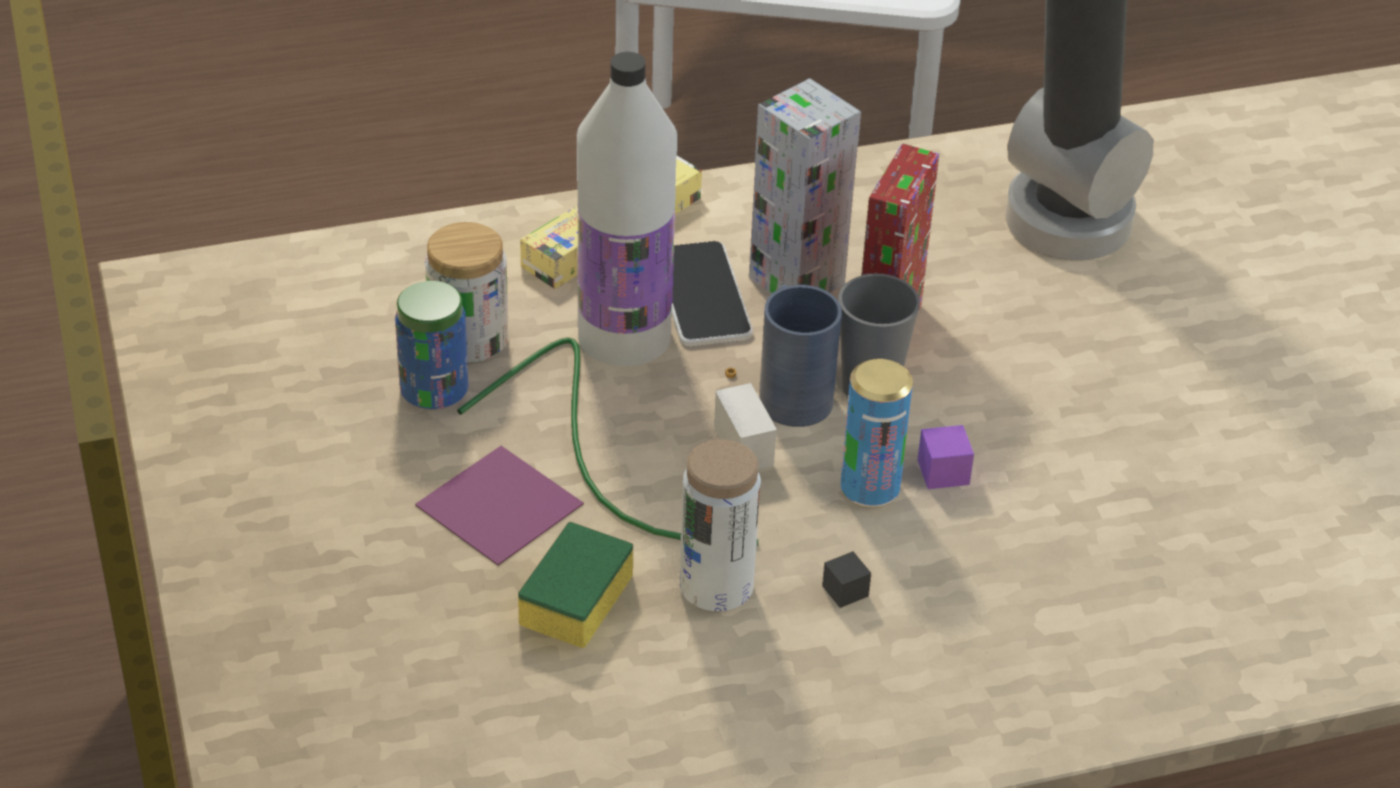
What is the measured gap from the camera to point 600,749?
1.958m

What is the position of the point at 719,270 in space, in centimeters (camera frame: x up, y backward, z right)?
(12.0, -239.1, 1.9)

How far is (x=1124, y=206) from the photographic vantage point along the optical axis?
2442 millimetres

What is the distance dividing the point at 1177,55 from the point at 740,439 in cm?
183.8

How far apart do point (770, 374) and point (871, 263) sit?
0.460 feet

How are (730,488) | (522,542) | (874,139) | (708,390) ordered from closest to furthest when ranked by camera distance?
(730,488), (522,542), (708,390), (874,139)

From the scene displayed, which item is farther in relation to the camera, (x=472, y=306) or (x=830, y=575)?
(x=472, y=306)

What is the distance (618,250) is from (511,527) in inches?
10.58

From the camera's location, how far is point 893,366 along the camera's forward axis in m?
2.105

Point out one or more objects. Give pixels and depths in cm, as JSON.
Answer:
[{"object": "cube", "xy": [945, 457], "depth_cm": 216.4}]

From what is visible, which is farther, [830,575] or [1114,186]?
[1114,186]

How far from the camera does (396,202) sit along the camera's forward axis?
11.310ft

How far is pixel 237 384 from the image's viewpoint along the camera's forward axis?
7.420ft

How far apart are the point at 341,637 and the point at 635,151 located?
48.6 cm

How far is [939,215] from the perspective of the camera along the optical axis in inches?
97.60

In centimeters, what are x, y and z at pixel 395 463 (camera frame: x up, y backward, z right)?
(-6.2, -219.1, -27.0)

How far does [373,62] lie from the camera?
3696 mm

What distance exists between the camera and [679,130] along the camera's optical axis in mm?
3593
